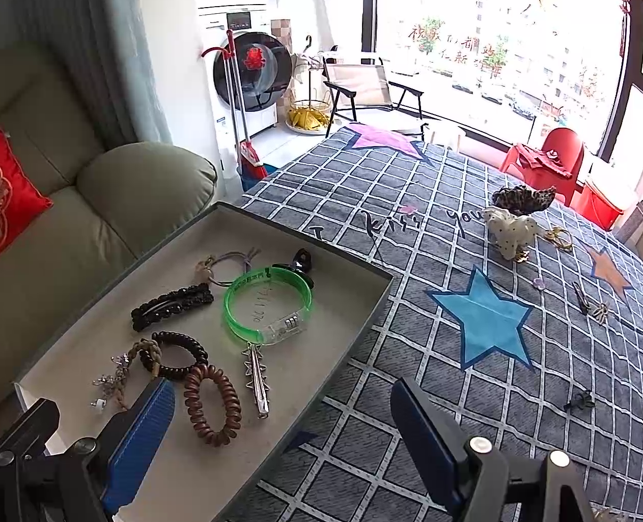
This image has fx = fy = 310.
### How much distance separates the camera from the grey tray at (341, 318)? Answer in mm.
Looks like 266 millimeters.

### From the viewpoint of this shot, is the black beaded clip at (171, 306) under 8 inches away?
No.

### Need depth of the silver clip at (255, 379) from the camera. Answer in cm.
Close to 21.3 centimeters.

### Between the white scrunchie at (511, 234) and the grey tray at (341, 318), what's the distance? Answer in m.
Approximately 0.238 meters.

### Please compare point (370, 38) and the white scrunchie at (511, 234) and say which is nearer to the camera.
The white scrunchie at (511, 234), it seems.

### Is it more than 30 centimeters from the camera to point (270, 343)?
No.

